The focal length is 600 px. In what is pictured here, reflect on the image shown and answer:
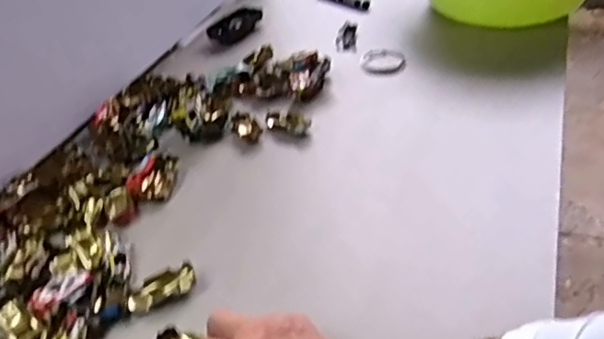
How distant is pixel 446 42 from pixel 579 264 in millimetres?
839

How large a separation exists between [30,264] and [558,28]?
2.421 ft

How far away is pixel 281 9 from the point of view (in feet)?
3.667

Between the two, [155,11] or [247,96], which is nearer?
[247,96]

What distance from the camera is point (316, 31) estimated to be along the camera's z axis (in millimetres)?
1056

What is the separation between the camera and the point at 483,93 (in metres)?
0.790

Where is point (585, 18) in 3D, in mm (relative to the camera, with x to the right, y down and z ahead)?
(1148, -610, 2434)

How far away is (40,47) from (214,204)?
2.784 feet

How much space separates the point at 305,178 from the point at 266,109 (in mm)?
130

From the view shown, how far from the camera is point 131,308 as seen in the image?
1.716 feet

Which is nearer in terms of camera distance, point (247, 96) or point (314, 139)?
point (314, 139)

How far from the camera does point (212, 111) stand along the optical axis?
0.762m

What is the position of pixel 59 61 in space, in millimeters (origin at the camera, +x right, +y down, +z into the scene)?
(-527, -235, 1303)

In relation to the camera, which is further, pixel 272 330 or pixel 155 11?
pixel 155 11

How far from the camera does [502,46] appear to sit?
0.865 metres

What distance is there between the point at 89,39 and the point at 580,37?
2041 millimetres

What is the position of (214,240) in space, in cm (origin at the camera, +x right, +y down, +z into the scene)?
(-8.7, 7.1, 60.0)

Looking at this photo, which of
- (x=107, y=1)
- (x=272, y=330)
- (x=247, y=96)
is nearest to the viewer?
(x=272, y=330)

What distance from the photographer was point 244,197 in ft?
2.155

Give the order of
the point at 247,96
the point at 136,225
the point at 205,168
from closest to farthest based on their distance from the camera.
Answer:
the point at 136,225 < the point at 205,168 < the point at 247,96

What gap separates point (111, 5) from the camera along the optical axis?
49.38 inches

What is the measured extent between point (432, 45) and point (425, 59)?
25 millimetres

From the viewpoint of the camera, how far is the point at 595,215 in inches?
61.39
